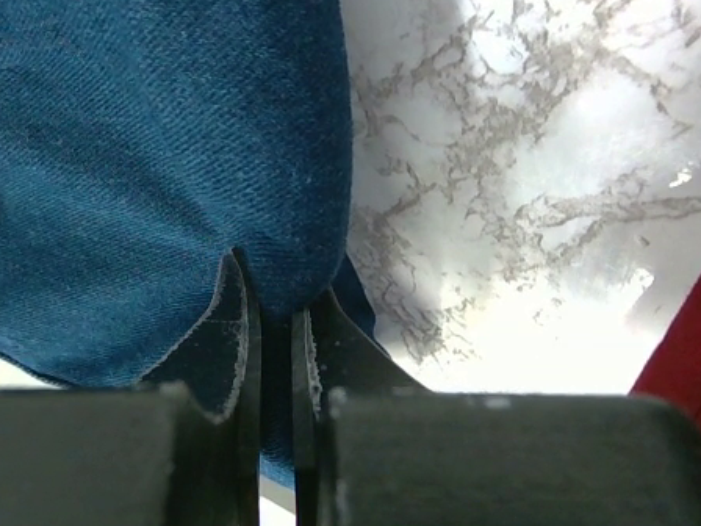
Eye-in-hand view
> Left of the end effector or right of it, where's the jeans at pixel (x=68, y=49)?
left
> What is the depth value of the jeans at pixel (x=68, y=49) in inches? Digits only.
5
